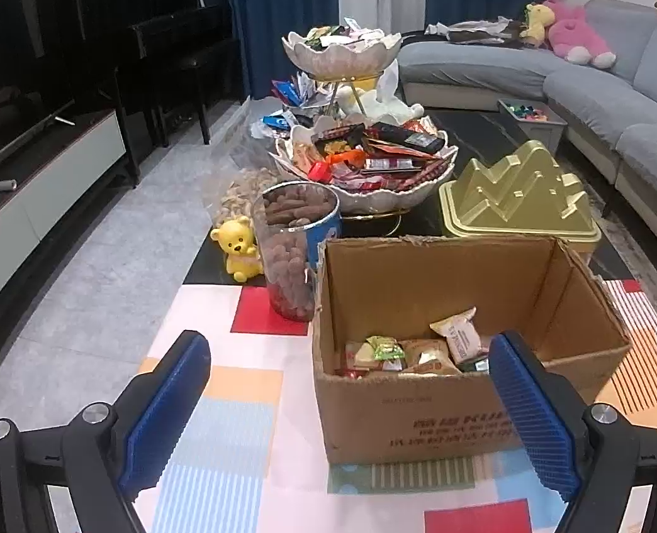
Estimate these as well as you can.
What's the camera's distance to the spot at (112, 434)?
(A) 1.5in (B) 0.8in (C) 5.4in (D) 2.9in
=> D
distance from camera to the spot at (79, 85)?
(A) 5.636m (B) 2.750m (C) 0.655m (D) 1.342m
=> D
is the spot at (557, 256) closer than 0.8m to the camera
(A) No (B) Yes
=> B
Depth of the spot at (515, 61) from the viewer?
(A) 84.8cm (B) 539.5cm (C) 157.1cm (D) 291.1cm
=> C
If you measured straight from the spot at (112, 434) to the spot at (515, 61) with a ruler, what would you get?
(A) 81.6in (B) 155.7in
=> A
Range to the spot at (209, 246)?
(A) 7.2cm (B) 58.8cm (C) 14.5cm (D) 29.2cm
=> B
